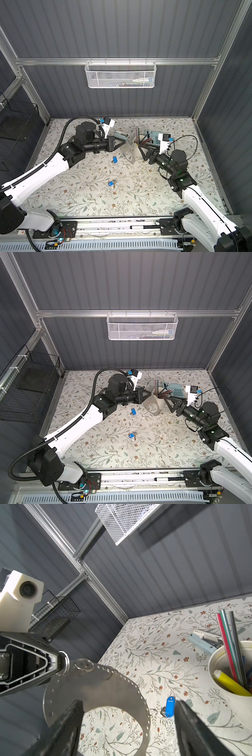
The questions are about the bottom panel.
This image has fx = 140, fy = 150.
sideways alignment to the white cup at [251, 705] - Right: 16.7cm.
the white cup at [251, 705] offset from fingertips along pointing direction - 6.3cm.
